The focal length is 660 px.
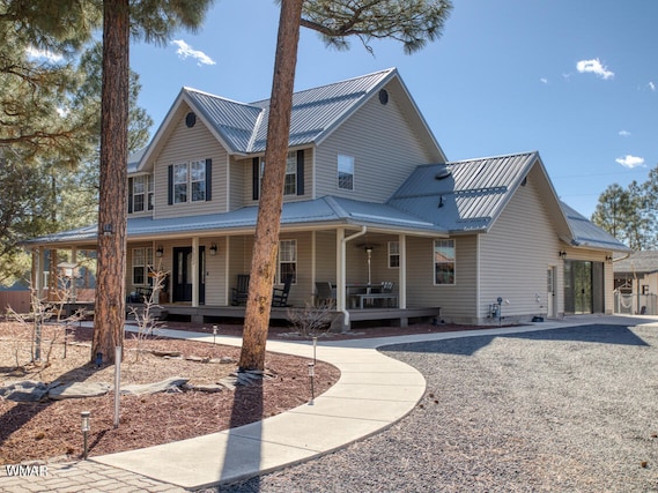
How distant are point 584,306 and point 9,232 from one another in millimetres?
22347

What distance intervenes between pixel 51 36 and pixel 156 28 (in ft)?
6.39

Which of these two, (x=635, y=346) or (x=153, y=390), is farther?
(x=635, y=346)

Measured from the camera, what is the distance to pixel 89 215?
32.7 meters

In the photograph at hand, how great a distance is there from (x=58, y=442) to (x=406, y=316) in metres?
13.4

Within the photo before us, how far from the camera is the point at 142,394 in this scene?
23.6 feet

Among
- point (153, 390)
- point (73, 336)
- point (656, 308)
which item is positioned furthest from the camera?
point (656, 308)

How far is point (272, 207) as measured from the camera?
9137 millimetres

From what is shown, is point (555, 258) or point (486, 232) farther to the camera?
point (555, 258)

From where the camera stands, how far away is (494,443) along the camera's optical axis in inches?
227

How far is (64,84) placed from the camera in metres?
12.8

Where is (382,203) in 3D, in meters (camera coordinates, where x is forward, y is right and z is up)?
(21.01, 1.68, 1.35)

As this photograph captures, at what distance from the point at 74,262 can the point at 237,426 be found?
18993 mm

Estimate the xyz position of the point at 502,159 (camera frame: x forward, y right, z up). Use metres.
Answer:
(20.91, 5.46, 2.73)

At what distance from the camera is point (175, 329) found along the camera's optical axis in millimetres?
16608

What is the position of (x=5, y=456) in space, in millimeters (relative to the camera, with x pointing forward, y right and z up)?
(5079, -2483, -1614)

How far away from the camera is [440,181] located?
843 inches

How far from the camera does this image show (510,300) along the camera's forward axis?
66.4 feet

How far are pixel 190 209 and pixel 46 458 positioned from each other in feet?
54.7

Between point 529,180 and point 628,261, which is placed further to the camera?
point 628,261

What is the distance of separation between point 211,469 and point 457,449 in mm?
2074

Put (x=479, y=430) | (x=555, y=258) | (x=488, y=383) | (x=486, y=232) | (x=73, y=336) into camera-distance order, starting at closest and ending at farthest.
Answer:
1. (x=479, y=430)
2. (x=488, y=383)
3. (x=73, y=336)
4. (x=486, y=232)
5. (x=555, y=258)

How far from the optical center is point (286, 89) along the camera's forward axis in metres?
9.36
